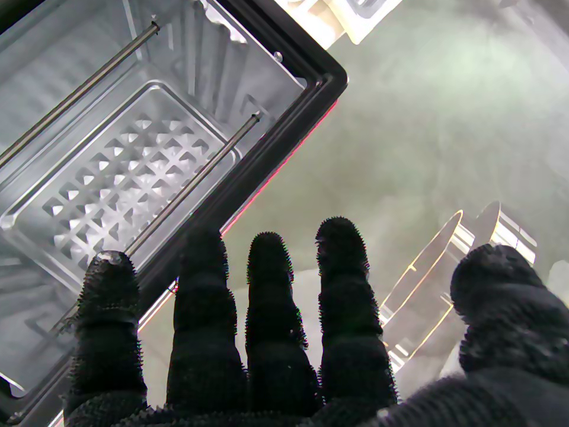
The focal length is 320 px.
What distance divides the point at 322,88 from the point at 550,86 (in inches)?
43.45

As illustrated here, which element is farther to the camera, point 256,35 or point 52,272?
point 52,272

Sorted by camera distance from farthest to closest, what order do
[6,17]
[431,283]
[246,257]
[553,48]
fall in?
1. [553,48]
2. [431,283]
3. [246,257]
4. [6,17]

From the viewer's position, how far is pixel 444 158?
798mm

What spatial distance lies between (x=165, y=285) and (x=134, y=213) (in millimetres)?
201

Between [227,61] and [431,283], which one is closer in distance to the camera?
[227,61]

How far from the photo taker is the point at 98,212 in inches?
13.01

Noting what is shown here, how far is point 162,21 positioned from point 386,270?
60.3 cm

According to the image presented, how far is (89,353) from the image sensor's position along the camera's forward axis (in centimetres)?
8.6

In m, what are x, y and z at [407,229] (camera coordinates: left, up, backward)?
(-0.273, -0.035, -0.726)

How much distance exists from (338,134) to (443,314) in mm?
456

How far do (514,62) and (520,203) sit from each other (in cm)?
42.5

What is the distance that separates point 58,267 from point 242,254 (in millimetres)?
340

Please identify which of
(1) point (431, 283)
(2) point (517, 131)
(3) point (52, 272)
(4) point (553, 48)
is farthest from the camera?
(4) point (553, 48)

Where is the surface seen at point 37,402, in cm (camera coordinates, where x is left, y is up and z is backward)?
(11.2, -8.6, -14.2)

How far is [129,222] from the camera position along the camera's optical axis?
1.098 ft

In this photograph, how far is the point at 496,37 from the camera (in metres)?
0.938

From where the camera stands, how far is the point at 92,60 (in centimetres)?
27.4

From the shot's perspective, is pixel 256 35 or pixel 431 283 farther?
pixel 431 283

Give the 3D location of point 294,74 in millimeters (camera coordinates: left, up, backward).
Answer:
(-6, 91, -213)

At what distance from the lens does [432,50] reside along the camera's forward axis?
2.798 feet

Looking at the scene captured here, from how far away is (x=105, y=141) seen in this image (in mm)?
335

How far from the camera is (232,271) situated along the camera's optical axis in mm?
610
